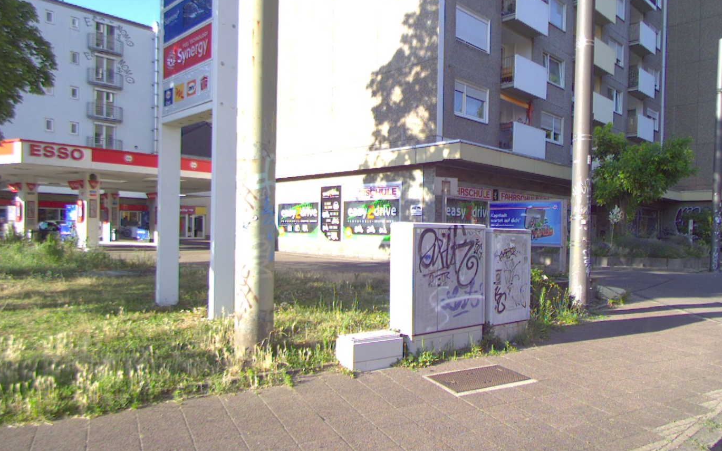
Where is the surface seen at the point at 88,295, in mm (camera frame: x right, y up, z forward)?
(-4249, -1064, 8659)

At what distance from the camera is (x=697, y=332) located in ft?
22.9

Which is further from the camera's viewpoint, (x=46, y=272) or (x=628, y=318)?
(x=46, y=272)

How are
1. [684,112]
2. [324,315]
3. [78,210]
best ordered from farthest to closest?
[684,112], [78,210], [324,315]

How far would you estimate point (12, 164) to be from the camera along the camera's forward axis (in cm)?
2388

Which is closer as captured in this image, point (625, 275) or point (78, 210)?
point (625, 275)

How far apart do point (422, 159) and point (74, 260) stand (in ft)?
36.6

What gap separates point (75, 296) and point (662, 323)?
9070mm

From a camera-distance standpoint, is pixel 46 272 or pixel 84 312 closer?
pixel 84 312

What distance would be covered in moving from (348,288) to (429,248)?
12.2ft

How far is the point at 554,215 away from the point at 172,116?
23.7 ft

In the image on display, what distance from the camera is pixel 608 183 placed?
851 inches

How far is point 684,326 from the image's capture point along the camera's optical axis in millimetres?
7298

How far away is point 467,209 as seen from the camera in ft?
67.1

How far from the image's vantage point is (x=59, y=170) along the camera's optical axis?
2628cm

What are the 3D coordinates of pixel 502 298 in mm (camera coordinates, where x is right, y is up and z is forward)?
(1708, -842, 6139)

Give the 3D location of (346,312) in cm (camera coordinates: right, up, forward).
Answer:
(-17, -110, 692)

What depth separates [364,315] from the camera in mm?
6724

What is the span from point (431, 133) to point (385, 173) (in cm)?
279

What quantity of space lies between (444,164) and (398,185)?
7.09ft

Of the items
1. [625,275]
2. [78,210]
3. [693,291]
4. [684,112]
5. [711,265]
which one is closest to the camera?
[693,291]

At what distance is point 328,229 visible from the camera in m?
23.7

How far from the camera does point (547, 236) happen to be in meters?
10.5
